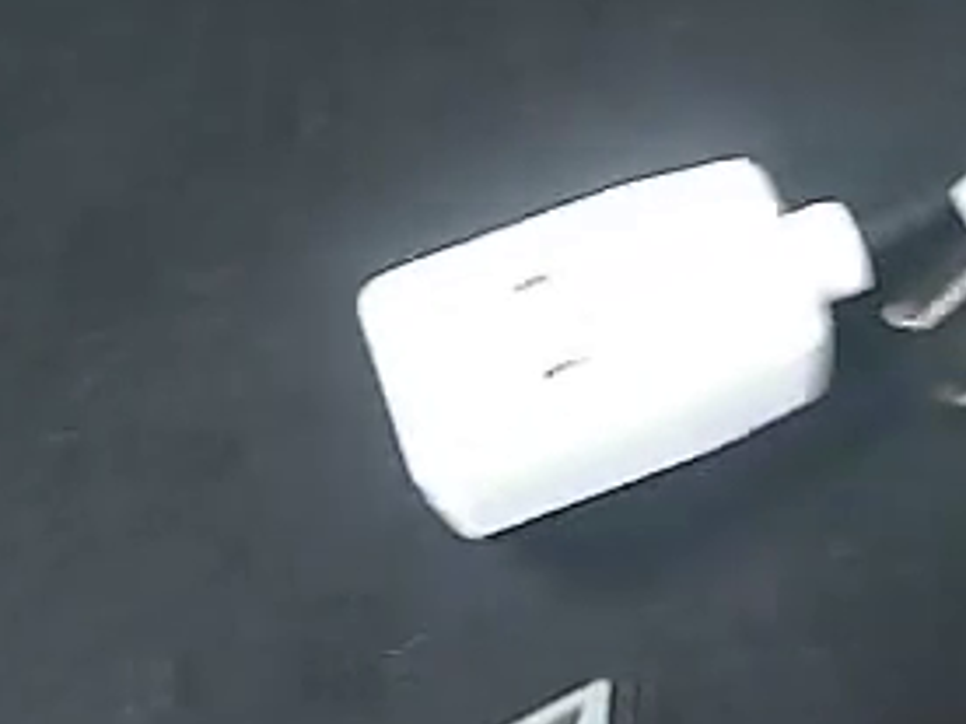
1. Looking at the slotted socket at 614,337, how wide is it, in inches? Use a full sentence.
The width of the slotted socket at 614,337 is 1.3 inches.
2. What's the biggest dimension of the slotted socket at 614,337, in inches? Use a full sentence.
The longest visible dimension of the slotted socket at 614,337 is 2.2 inches.
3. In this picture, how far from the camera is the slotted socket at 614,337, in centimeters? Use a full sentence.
From where the picture was taken, the slotted socket at 614,337 is about 17.4 centimeters away.
